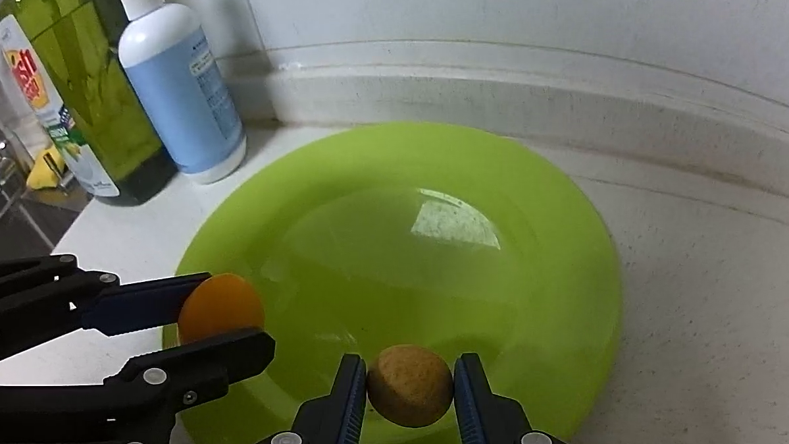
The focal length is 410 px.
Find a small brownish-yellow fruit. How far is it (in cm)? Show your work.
Pixel: (408, 381)
Edges: (410, 344), (410, 427)
Apparent size = 427 - 344 = 83 px
Physical size ≈ 2.5 cm
Distance = focal length × physical size / apparent size = 410 × 2.5 / 83 = 12.3 cm
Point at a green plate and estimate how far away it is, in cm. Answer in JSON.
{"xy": [445, 238], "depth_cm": 20.7}
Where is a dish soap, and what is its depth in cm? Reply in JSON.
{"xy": [164, 51], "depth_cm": 19.2}
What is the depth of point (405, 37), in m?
0.24
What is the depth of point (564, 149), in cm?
24.9
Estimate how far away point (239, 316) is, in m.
0.14
